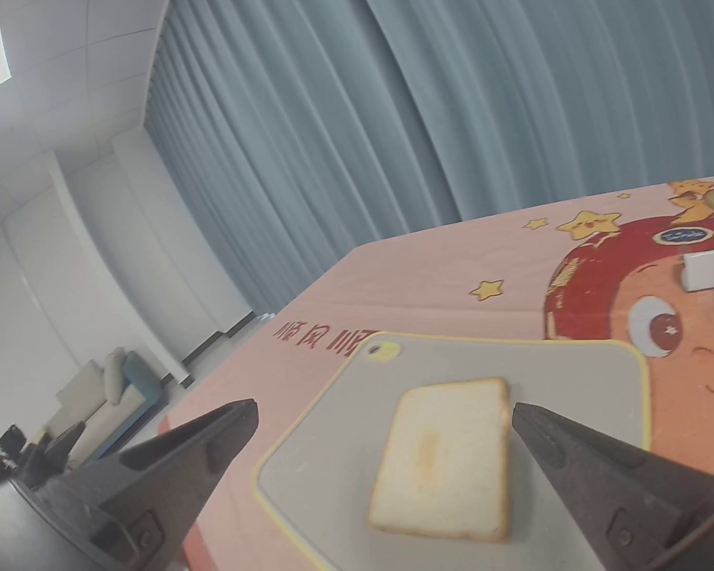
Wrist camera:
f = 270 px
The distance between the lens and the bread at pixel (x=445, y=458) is 132 mm.
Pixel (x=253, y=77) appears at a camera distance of 1133 mm.
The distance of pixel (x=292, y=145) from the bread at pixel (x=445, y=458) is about 1457 mm.
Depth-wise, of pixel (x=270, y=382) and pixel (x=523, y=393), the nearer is pixel (x=523, y=393).
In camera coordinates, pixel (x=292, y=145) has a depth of 1277 mm.
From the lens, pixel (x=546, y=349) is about 163 mm away.
